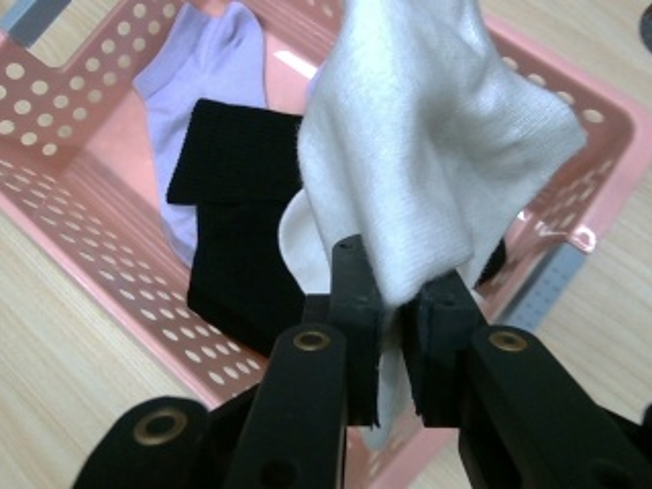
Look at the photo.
(1) Hey, which is nearer the camera, the point at <272, 35> or the basket at pixel <37, 204>?
A) the basket at pixel <37, 204>
B) the point at <272, 35>
Solution: A) the basket at pixel <37, 204>
(2) Could you check which is nearer to the camera, the point at <481, 98> or the point at <575, 337>?
A) the point at <575, 337>
B) the point at <481, 98>
Solution: B) the point at <481, 98>
(3) From the camera, how far is the point at <292, 251>?
A) 10 inches
B) 6 inches
Solution: A) 10 inches
(4) Estimate the camera's range to the point at <449, 237>.
A) 5 inches
B) 3 inches
Solution: B) 3 inches
(5) What distance is the point at <261, 157> from the camera at?
A) 2 inches
B) 5 inches
C) 11 inches
Solution: C) 11 inches
(6) how far the basket at pixel <37, 204> from the point at <292, 251>
A) 5 inches
B) 2 inches
C) 3 inches
Solution: A) 5 inches
(7) Is it more than 10 inches from the camera to the point at <561, 221>?
A) No
B) Yes
Solution: A) No
